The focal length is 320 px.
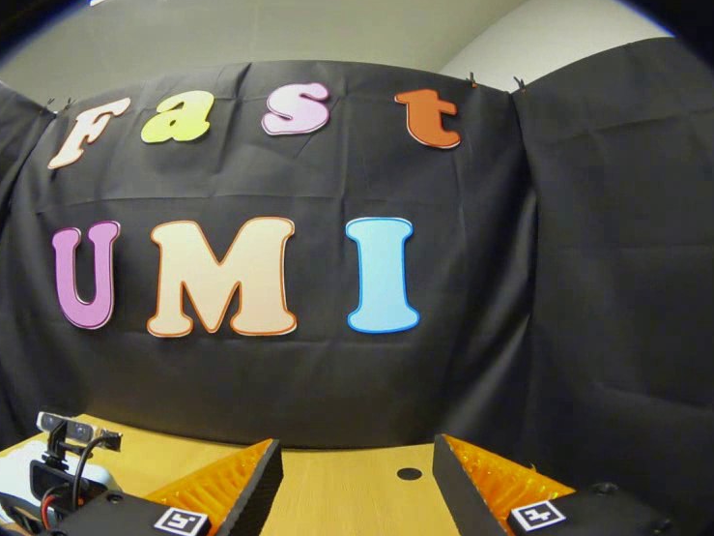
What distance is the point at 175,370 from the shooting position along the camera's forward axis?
0.633m

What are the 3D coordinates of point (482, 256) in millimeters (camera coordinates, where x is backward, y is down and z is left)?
(-815, -42, -347)

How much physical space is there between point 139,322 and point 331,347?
0.498 meters

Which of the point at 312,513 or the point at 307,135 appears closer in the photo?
the point at 312,513

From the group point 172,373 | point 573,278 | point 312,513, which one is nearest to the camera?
point 312,513

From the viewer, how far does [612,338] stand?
0.566m

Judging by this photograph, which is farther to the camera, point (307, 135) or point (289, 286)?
point (307, 135)

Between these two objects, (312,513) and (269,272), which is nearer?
(312,513)

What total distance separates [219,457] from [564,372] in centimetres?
95.3

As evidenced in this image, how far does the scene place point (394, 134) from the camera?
0.862 m

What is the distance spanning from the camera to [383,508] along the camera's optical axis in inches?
16.89

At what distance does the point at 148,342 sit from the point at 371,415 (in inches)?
23.96

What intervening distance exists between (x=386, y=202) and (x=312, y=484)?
79.8cm

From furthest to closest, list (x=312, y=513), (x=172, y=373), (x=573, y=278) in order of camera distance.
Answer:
(x=573, y=278)
(x=172, y=373)
(x=312, y=513)

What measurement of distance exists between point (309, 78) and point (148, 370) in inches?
43.46

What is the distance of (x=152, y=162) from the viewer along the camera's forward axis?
71.7 cm

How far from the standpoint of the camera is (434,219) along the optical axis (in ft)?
2.696

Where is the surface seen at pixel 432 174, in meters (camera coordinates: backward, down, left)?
(-0.851, -0.311, -0.216)

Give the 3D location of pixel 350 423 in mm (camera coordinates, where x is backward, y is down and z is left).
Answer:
(-695, 440, 17)

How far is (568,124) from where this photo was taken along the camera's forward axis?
727 millimetres

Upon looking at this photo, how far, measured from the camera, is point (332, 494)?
473mm

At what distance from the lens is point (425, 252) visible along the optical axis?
79.9cm

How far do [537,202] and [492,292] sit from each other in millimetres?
383
